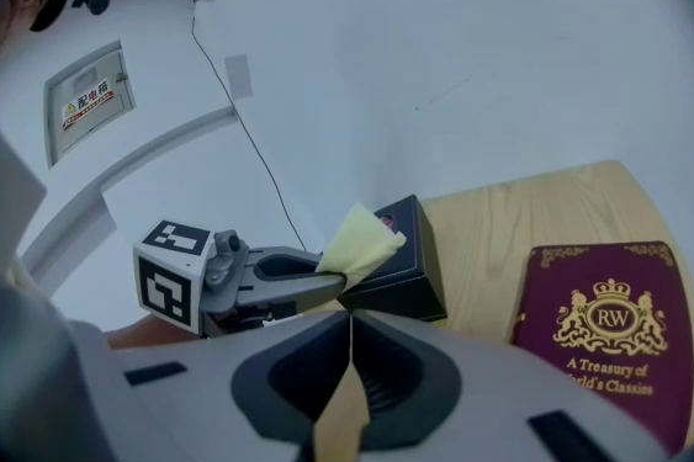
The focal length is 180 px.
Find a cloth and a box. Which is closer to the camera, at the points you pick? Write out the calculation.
Cloth: at (363, 245), depth ≈ 17.6 cm
Box: at (400, 264), depth ≈ 20.7 cm
Compare the depths: 17.6 < 20.7
Closer to the camera: cloth
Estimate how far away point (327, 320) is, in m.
0.092
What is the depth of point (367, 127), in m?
0.496
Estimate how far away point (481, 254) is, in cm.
25.2
